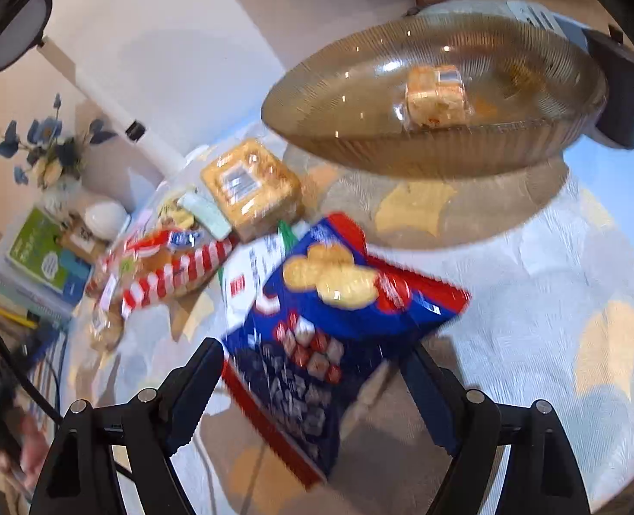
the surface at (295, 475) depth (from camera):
103 millimetres
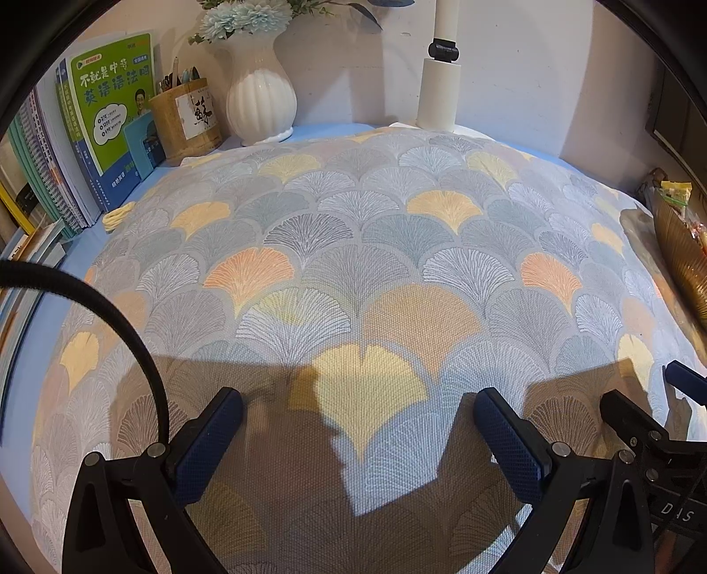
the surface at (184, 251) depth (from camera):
163 millimetres
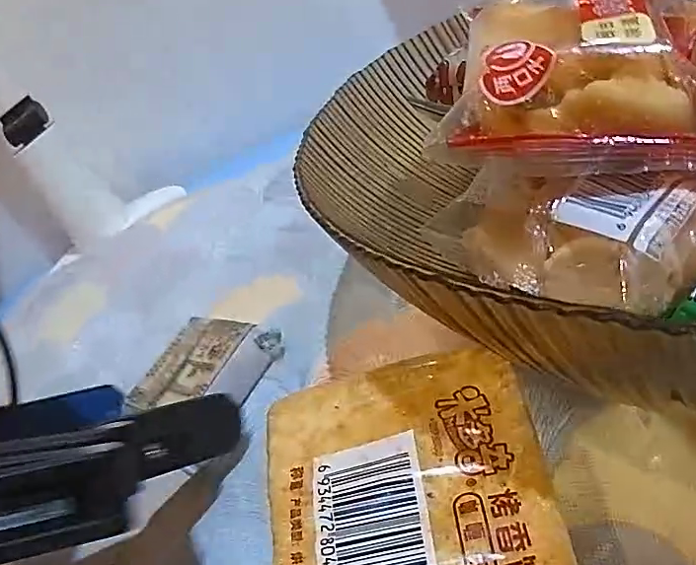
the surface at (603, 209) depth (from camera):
121 millimetres
